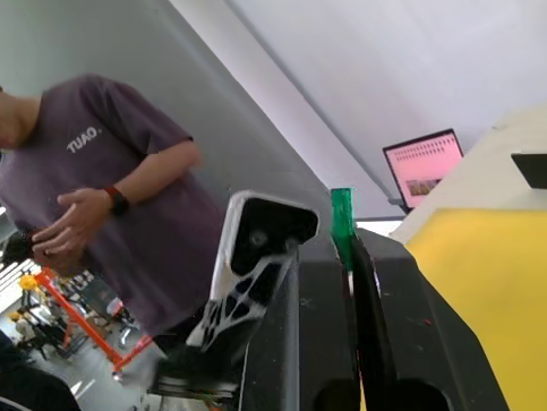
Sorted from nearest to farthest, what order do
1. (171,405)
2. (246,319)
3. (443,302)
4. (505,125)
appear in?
1. (443,302)
2. (246,319)
3. (171,405)
4. (505,125)

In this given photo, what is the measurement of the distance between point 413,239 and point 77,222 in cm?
66.5

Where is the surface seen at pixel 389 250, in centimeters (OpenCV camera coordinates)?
(2.1, 0.8, 7.9)

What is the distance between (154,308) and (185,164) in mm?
356

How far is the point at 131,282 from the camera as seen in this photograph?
1.096 metres

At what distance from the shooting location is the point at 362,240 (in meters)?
0.084

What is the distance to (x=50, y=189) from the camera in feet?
3.520

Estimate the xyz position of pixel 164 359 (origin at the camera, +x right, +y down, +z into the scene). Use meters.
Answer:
(-0.039, 0.055, 0.161)

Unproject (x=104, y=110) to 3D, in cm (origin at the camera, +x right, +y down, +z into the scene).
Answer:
(-39.5, -22.3, 106.9)

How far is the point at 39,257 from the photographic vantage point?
0.918 meters

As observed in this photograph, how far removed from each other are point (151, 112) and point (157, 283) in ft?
1.336

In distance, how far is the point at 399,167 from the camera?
1.447 metres

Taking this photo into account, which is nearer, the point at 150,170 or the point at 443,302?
the point at 443,302

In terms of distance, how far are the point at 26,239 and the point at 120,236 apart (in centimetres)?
19.7

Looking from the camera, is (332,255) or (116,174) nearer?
(332,255)

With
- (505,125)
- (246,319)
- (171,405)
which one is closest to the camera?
(246,319)

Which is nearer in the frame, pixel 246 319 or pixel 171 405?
pixel 246 319

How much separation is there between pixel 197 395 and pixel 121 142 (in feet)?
3.290

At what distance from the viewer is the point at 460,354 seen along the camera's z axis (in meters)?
0.061

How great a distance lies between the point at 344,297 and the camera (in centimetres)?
6.8

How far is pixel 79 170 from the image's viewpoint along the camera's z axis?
1.061 meters

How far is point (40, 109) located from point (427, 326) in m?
1.182

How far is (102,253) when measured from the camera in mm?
1080
